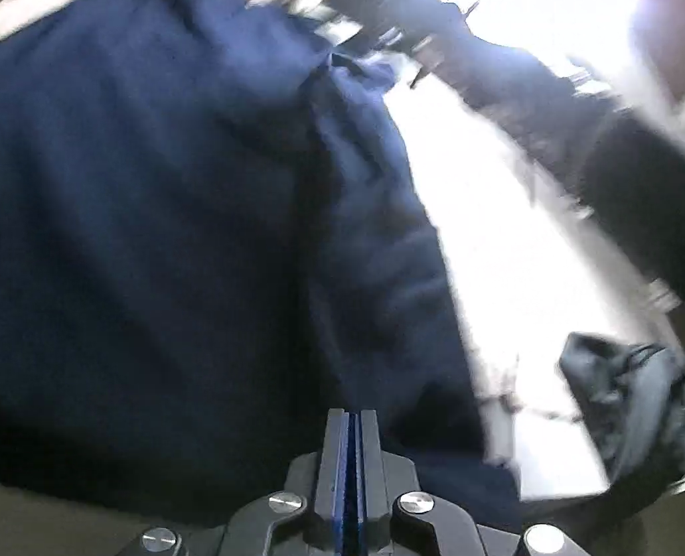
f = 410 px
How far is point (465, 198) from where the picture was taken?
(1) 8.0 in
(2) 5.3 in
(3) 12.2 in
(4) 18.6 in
4
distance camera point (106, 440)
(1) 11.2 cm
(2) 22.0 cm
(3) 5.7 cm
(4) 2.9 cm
1
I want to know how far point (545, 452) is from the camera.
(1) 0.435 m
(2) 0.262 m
2
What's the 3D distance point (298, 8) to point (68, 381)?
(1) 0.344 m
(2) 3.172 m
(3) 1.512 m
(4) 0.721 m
4
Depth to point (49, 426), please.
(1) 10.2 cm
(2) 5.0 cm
1
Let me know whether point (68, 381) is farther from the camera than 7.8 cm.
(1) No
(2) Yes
2
